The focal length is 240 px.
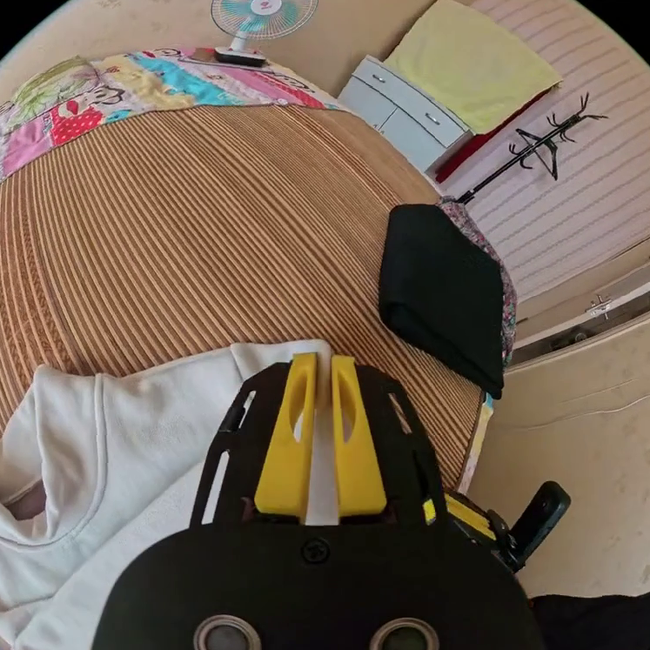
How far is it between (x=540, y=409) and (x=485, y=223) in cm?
168.6

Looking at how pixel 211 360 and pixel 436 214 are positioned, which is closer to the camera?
pixel 211 360

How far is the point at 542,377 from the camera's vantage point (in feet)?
3.668

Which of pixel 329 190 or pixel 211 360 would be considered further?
pixel 329 190

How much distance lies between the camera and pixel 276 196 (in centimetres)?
33.2

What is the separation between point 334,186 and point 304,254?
0.206 m

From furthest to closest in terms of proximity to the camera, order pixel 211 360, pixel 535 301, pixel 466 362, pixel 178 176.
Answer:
pixel 535 301, pixel 466 362, pixel 178 176, pixel 211 360

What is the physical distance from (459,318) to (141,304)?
0.423 m

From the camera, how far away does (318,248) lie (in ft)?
1.078

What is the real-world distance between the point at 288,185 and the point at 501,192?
2.219 m

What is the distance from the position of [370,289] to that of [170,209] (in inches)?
10.96

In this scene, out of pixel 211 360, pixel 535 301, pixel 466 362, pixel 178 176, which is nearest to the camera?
pixel 211 360

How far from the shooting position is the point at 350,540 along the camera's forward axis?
41 mm

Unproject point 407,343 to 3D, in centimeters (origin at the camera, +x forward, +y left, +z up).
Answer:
(34.0, -11.8, -2.5)

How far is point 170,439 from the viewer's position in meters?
0.139

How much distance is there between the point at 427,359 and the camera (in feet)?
1.149

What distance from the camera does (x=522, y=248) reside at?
175.9 cm

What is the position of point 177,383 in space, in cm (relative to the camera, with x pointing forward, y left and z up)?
(16.3, 11.2, -4.1)

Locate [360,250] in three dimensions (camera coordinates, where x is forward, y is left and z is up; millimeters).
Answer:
(373, -54, 117)

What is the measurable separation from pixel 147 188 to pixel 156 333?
199 millimetres

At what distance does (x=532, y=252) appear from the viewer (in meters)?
1.710

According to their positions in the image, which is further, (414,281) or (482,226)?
(482,226)

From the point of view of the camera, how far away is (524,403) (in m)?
1.111
